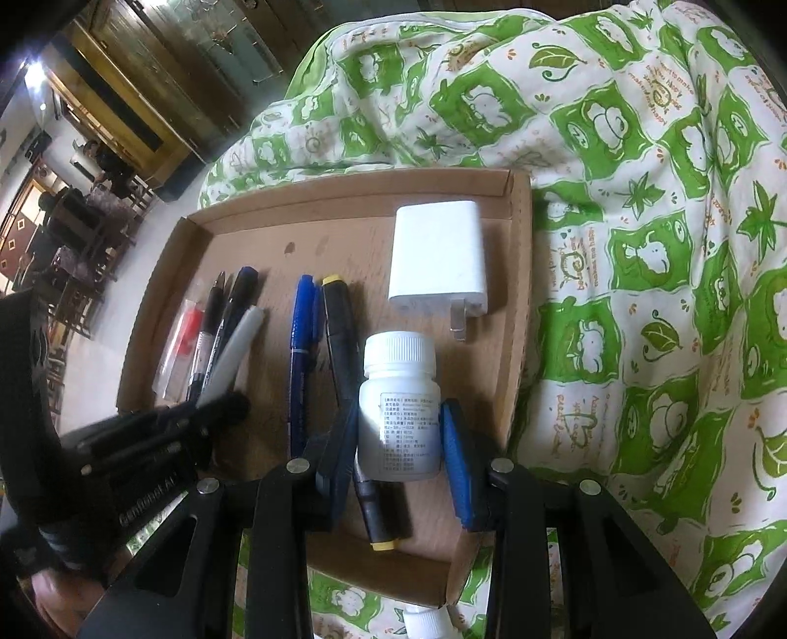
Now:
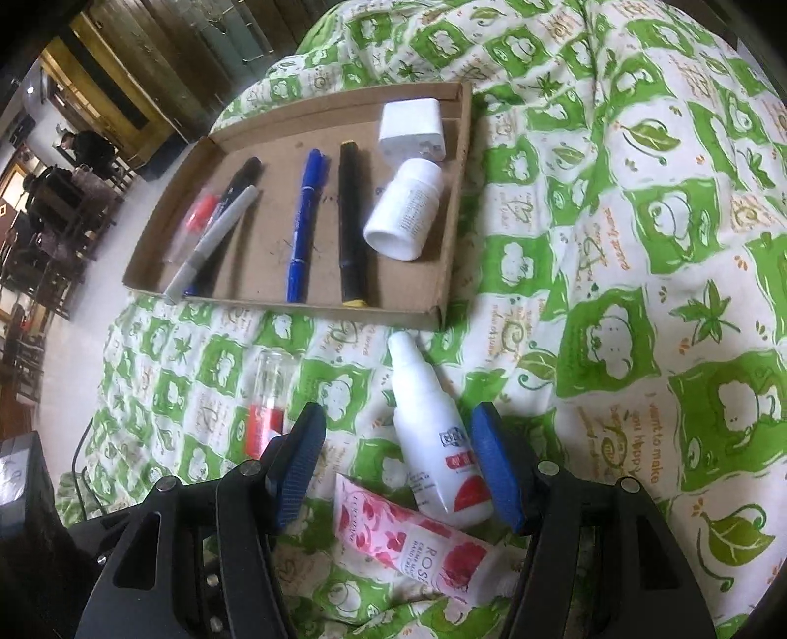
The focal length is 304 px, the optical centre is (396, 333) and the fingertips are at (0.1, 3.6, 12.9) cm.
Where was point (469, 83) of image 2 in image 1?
[525, 174]
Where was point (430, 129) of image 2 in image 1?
[466, 274]
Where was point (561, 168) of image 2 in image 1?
[646, 360]
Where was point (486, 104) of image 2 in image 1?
[546, 204]
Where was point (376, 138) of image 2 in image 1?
[389, 254]
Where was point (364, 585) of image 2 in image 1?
out of view
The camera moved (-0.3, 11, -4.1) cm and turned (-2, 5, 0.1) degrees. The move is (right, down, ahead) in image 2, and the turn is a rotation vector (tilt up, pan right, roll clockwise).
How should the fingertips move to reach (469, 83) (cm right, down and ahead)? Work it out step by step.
Same point in image 1: (525, 174)
Lens distortion: too large to triangulate
Depth ≈ 16.9 cm
Right of the camera ≈ 5.6 cm
Down from the camera ≈ -19.2 cm
From the fingertips = (right, down, depth) - fingertips = (5.6, -19.2, 16.9) - (0.1, 3.6, 12.9) = (5.5, -22.8, 4.0) cm
Would the fingertips close on that exact spot? no
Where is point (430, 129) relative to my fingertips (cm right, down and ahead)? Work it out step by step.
Same point in image 1: (466, 274)
Lens distortion: too large to triangulate
Depth ≈ 16.9 cm
Right of the camera ≈ 2.2 cm
Down from the camera ≈ -13.6 cm
From the fingertips = (right, down, depth) - fingertips = (2.2, -13.6, 16.9) - (0.1, 3.6, 12.9) = (2.1, -17.2, 4.0) cm
Would the fingertips close on that exact spot? no
